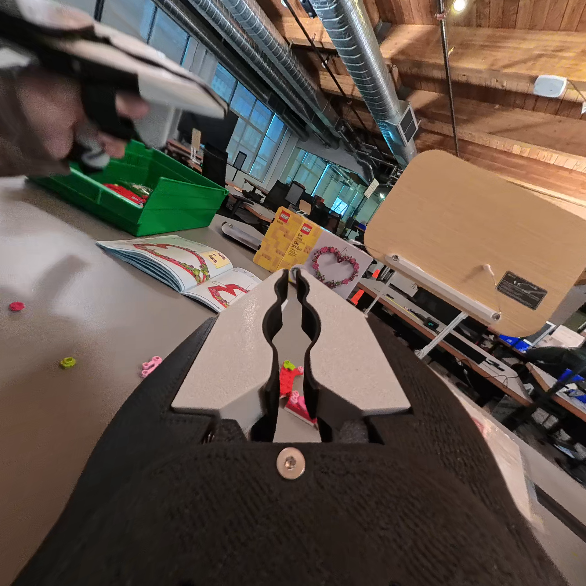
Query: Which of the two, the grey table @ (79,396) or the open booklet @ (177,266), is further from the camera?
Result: the open booklet
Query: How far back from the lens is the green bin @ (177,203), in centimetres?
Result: 42.6 cm
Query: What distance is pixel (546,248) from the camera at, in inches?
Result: 16.7 in
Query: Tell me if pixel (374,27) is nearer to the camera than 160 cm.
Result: nope
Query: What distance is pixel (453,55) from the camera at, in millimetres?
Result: 2868 mm
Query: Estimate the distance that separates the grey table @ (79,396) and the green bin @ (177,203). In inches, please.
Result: 13.9 in
